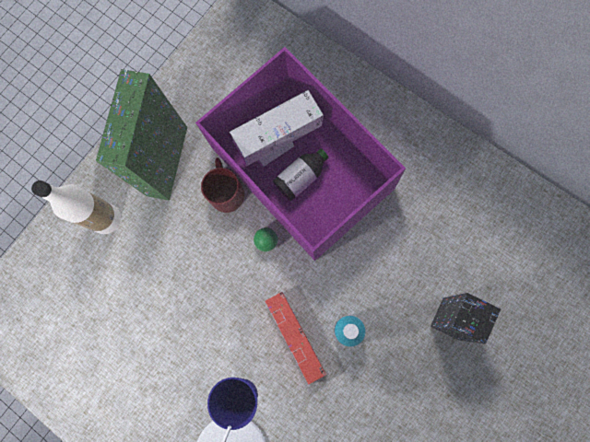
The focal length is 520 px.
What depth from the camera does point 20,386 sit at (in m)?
1.21

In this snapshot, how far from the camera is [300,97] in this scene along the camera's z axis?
1.15 m

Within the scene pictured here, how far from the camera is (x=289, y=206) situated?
1.25m

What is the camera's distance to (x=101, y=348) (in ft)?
3.98

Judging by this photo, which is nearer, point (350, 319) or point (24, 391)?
point (350, 319)

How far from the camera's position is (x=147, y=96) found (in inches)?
40.55

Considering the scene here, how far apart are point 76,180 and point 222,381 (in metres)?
0.70

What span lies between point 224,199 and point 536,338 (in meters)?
0.78

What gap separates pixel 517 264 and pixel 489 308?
0.27 metres

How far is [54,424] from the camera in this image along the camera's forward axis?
1.19 metres

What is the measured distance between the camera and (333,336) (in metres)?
1.19

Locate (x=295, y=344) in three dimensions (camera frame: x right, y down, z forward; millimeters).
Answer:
(1, 275, 1153)

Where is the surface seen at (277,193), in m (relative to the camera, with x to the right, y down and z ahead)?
(-0.043, -0.066, 1.256)

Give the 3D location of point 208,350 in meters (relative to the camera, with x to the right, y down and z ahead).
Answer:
(-0.199, 0.298, 1.198)

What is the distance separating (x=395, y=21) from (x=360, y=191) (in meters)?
0.38

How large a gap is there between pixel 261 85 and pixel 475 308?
26.44 inches

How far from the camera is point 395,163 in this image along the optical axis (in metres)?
1.09

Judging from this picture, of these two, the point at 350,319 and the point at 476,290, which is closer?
the point at 350,319

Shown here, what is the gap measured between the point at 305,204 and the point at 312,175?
3.16 inches

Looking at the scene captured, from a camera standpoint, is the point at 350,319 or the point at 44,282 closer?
the point at 350,319

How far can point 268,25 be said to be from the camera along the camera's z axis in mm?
1346
